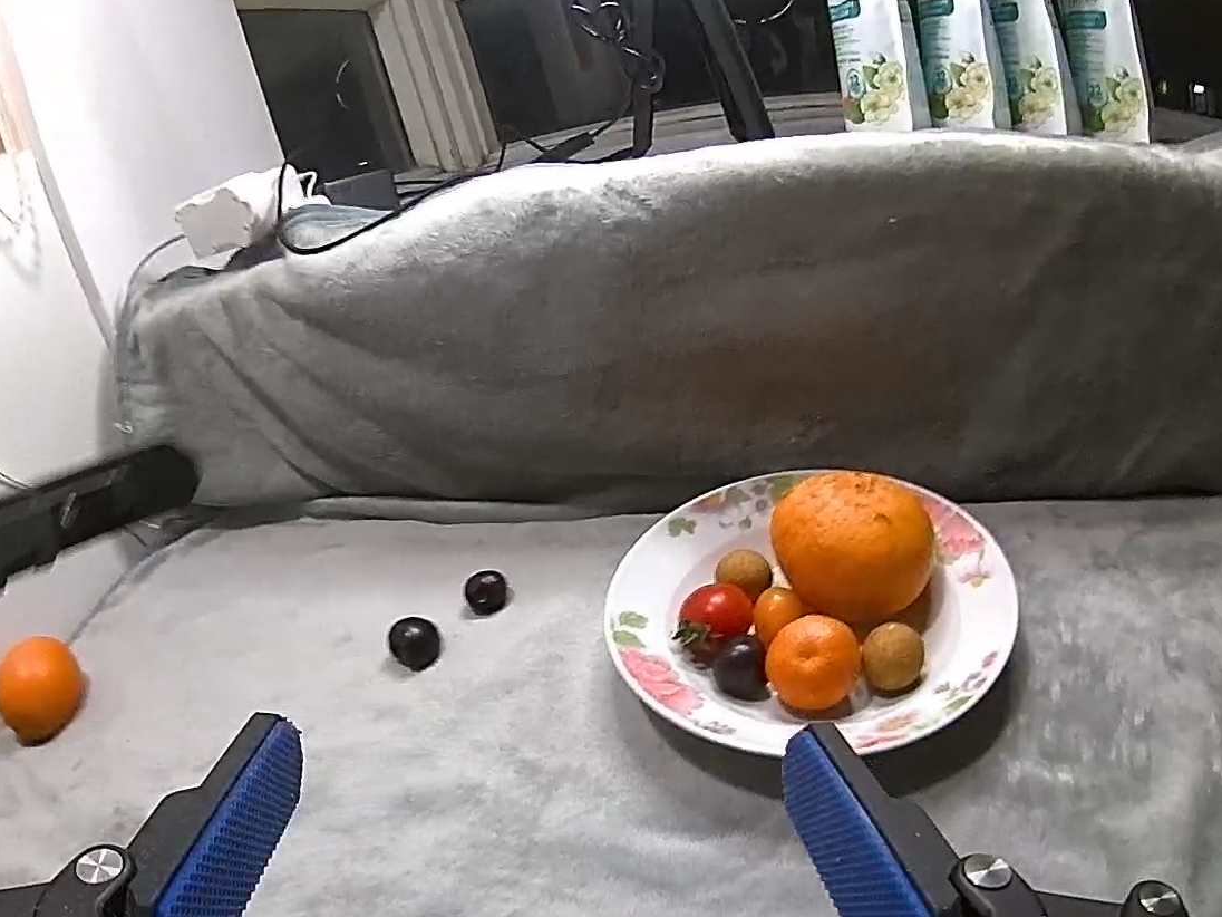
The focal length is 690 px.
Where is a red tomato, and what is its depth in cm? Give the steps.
Location: (714, 615)
Opposite edges: (678, 642), (745, 593)
Apparent size = sqrt((745 - 678)^2 + (642 - 593)^2) = 83 px
Physical size: about 3.6 cm
Depth = focal length * physical size / apparent size = 690 * 3.6 / 83 = 29.9 cm
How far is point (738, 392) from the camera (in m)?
0.339
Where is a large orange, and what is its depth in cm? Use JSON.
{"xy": [851, 534], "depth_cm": 25.5}
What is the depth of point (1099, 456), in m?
0.279
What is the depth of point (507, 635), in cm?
35.0
